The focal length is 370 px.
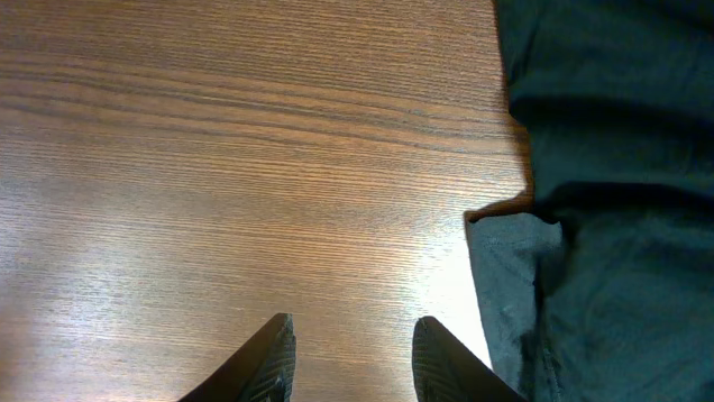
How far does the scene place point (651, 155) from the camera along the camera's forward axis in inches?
8.71

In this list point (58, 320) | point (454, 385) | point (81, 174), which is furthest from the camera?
point (58, 320)

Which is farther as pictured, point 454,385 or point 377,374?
point 377,374

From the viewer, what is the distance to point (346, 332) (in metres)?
0.287

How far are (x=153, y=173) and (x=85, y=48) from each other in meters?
0.083

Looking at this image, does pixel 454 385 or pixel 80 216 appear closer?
pixel 454 385

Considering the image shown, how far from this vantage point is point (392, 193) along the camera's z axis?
0.817 ft

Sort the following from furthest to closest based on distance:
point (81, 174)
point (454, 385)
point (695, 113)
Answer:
point (81, 174)
point (695, 113)
point (454, 385)

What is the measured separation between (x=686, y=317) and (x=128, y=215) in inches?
15.10

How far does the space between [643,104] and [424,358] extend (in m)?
0.232

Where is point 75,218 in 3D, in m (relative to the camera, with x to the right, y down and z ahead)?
(-0.199, 0.012, 0.254)

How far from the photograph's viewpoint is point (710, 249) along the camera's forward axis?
22.6cm

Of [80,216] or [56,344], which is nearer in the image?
[80,216]

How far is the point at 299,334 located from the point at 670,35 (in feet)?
1.030

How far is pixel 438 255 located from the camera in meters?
0.265

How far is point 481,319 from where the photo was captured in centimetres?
28.4

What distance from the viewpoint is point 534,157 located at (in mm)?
231

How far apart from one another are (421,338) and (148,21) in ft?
0.766

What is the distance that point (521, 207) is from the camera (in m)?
0.253

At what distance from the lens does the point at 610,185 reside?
0.228 m

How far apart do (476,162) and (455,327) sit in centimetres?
13.2

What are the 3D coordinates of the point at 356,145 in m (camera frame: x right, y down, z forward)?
(0.000, -0.036, 0.238)

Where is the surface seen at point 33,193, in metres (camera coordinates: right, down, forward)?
(-0.225, -0.005, 0.248)
